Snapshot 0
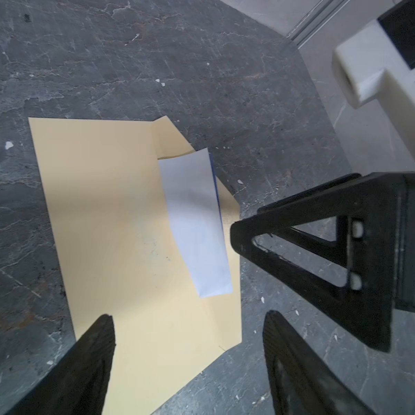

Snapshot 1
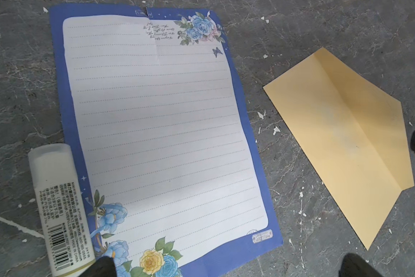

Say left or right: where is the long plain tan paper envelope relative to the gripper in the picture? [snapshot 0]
left
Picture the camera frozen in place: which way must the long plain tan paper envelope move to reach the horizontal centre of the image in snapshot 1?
left
